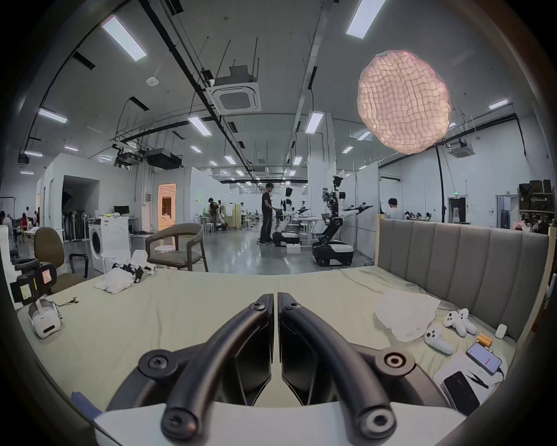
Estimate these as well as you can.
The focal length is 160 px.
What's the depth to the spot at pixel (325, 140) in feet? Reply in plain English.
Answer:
Close to 19.5 ft.
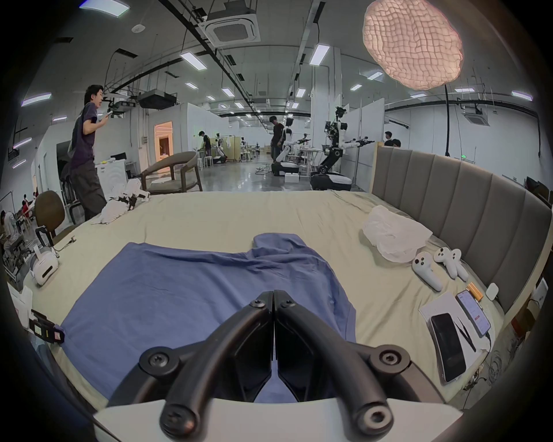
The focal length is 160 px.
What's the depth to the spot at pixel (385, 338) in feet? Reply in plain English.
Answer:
Close to 0.7 ft.
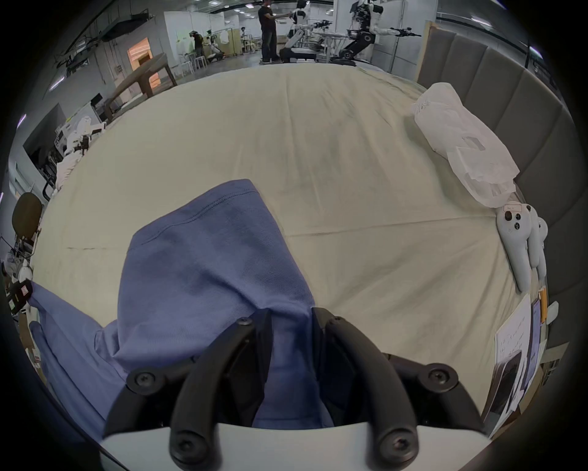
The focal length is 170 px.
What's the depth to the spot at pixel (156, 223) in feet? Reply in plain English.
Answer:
Close to 0.4 ft.
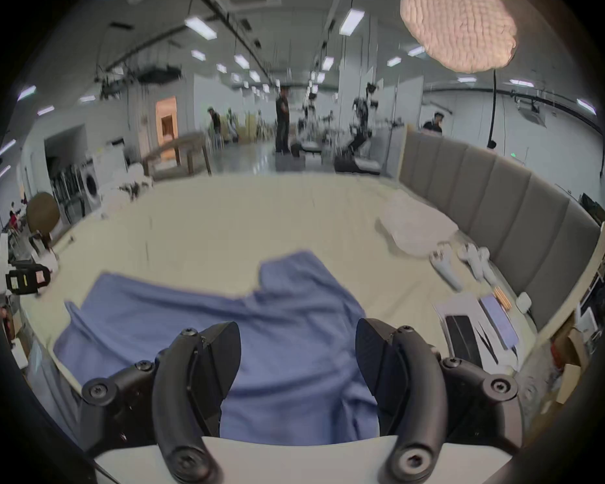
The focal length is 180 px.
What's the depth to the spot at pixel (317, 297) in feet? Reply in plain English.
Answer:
Close to 1.1 ft.
